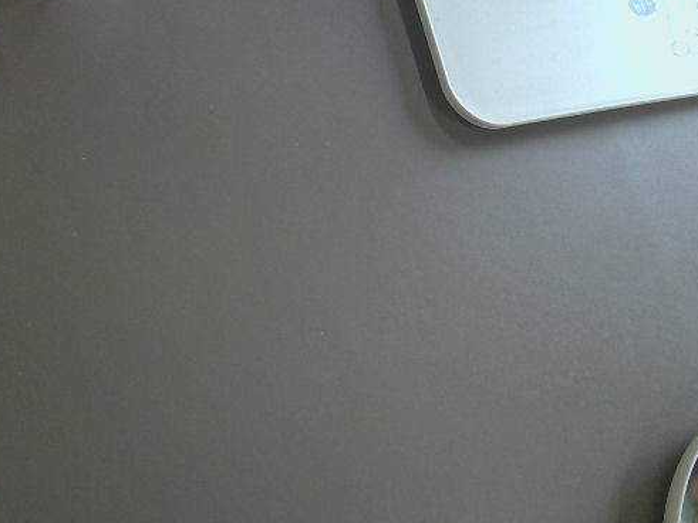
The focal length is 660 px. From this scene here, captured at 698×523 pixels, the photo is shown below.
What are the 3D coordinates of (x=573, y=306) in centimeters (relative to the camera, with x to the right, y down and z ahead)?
(14.2, 2.8, 42.5)

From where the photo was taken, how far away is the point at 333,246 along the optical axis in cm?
37.0

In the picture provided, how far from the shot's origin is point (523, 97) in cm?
44.3

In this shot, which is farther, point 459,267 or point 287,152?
point 459,267

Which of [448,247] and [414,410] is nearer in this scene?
[414,410]

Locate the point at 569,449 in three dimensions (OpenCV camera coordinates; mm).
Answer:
(131, 112, 401)

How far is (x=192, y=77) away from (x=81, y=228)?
0.340 feet

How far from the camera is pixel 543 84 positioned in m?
0.452

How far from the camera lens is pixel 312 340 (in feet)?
1.161

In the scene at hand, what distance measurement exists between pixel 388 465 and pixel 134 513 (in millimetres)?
132

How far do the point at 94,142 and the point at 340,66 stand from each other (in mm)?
151

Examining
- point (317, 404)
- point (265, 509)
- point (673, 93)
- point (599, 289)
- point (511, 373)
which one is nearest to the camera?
point (265, 509)

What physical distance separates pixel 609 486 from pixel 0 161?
38.5cm

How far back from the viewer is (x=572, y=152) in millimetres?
452

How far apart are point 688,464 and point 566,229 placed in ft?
0.520

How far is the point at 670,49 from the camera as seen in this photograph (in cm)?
50.8

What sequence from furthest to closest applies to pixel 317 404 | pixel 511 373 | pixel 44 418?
pixel 511 373, pixel 317 404, pixel 44 418

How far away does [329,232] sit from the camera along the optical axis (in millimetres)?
371

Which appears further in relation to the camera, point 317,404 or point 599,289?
point 599,289

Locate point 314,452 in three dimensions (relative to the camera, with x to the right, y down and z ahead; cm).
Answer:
(-1.8, 9.9, 34.2)

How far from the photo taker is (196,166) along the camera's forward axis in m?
0.349

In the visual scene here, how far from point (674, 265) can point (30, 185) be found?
0.410 metres

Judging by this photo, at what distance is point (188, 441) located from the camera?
0.319m
